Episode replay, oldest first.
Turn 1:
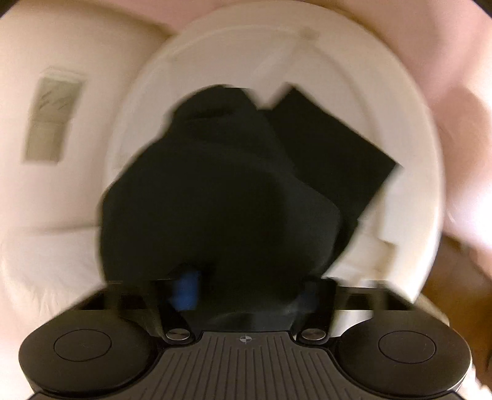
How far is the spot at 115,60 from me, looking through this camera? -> Approximately 33.1 centimeters.
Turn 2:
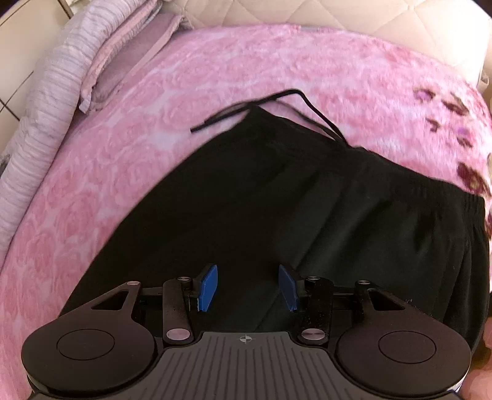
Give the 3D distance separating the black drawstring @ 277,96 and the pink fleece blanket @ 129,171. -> That's roughly 25.9 centimeters.
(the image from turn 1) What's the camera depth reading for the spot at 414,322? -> 5.3 centimeters, roughly.
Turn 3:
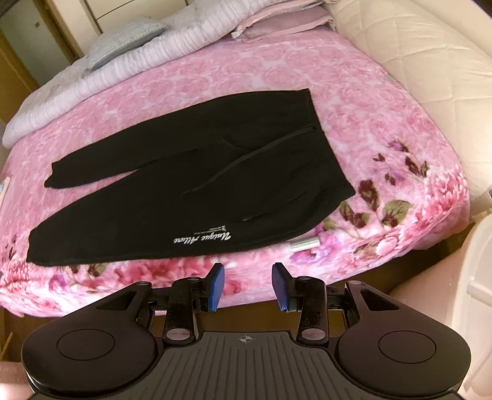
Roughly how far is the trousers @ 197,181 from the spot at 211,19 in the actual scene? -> I'd say 68.3 centimeters.
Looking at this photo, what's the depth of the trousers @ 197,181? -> About 44.8 centimeters from the camera.
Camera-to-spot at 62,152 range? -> I'd estimate 66.8 centimeters.
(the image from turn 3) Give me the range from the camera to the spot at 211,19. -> 62.3 centimeters, roughly.
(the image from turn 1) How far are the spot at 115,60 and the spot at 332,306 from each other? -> About 52.0 centimeters apart.
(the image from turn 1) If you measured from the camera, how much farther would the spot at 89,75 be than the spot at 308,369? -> The gap is 26.8 centimeters.
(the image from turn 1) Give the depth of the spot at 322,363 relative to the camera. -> Roughly 4.6 centimeters.
